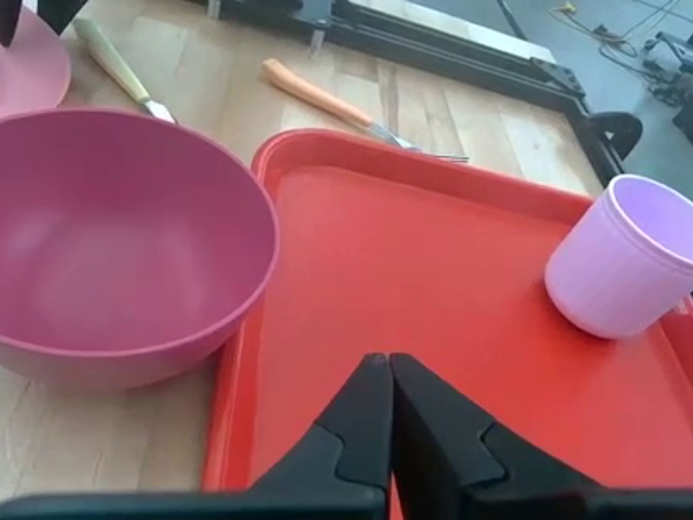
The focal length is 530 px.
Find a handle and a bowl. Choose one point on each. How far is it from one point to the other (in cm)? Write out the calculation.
Handle: at (277, 74), depth ≈ 47.5 cm
Bowl: at (89, 237), depth ≈ 28.6 cm
Difference in the image plane ≈ 18.1 cm
Depth difference = 47.5 - 28.6 = 18.9 cm
Distance = √(difference in the image plane² + depth difference²) = √(18.1² + 18.9²) = 26.2 cm
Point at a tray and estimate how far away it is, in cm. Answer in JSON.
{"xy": [423, 237], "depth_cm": 40.6}
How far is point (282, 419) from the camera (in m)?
0.274
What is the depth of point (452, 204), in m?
0.446
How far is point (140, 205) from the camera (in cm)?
29.4
